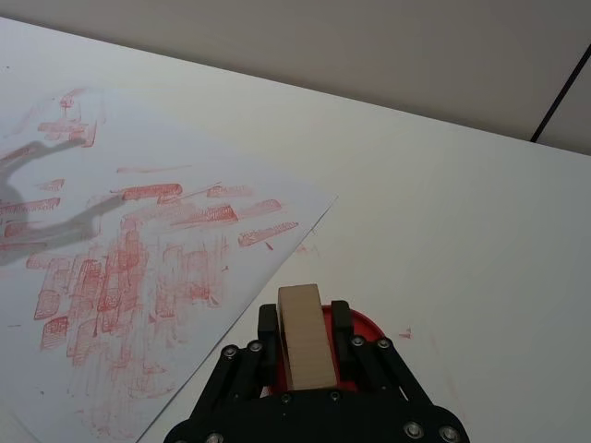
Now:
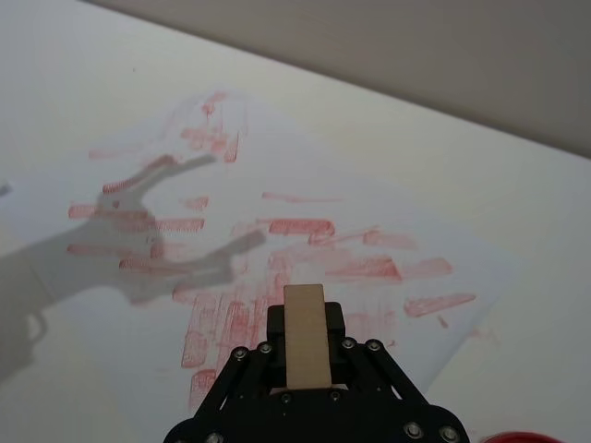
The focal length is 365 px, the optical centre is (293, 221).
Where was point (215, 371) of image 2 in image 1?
[67, 318]
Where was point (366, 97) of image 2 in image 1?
[217, 78]
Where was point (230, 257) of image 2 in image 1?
[85, 225]
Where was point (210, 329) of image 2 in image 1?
[63, 285]
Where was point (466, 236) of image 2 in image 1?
[296, 179]
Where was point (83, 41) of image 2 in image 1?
out of view
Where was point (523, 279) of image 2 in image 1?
[339, 205]
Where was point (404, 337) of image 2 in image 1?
[236, 262]
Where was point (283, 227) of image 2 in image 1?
[135, 194]
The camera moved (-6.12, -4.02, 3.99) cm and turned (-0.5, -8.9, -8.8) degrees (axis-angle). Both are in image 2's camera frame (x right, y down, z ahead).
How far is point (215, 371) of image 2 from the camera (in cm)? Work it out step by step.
Match in image 1: (67, 318)
Lens distortion: small
Corrected for the turn = (67, 318) rotated by (0.5, 8.9, 8.8) degrees = (129, 278)
Shift in y = 278 - 371 = -93 px
Pixels from centre = 278 - 221 = 57 px
Depth = (focal length · move down - pixels from centre · move ahead) / shift = (365 · (-4.02) - 57 · 3.99) / (-93) = (-1467.3 - 227.43) / (-93) = -1694.73 / (-93) = 18.2 cm
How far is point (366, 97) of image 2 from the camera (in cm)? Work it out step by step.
Match in image 1: (217, 78)
Lens distortion: small
Corrected for the turn = (217, 78) rotated by (0.5, 8.9, 8.8) degrees = (297, 71)
Shift in x = 297 - 366 = -69 px
Pixels from centre = 297 - 293 = 4 px
Depth = (focal length · move right - pixels from centre · move ahead) / shift = (365 · (-6.12) - 4 · 3.99) / (-69) = (-2233.8 - 15.96) / (-69) = -2249.76 / (-69) = 32.6 cm
